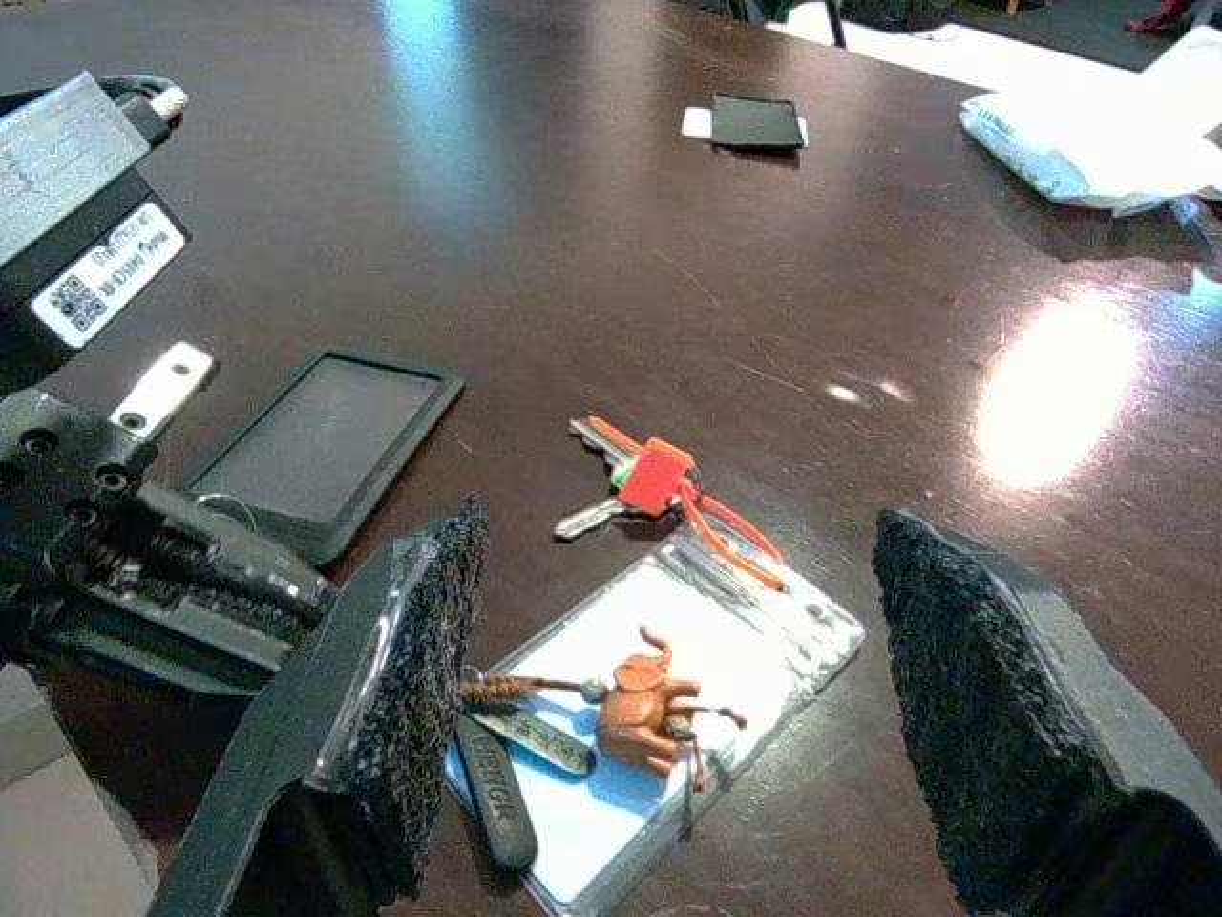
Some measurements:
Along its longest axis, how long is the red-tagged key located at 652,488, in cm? Approx. 2.4 cm
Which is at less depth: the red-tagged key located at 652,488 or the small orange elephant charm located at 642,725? The small orange elephant charm
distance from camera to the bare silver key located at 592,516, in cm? Approx. 25.2 cm
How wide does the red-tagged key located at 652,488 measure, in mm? Approx. 17 mm
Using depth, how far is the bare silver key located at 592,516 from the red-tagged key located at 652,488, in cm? Approx. 2.2 cm
